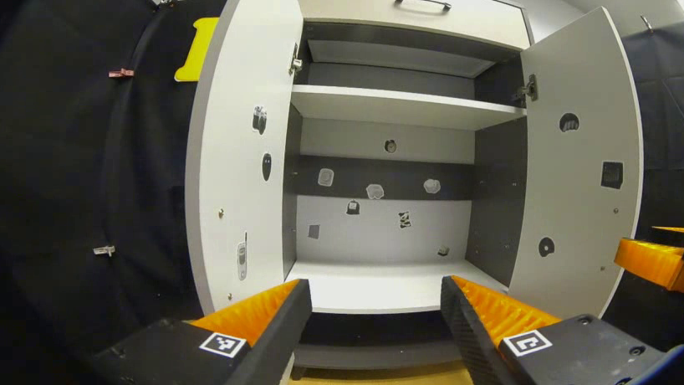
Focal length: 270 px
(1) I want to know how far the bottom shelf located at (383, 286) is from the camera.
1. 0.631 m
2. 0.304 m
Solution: 1
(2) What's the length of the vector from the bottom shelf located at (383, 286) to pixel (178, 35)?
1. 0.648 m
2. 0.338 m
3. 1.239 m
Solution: 3
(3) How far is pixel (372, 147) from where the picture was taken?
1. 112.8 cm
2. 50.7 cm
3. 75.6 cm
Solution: 3
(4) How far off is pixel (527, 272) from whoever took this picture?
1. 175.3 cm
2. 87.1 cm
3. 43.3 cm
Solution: 3
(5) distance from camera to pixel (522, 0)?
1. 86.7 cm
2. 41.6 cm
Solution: 1
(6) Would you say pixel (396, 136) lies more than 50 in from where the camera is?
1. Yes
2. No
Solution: 2
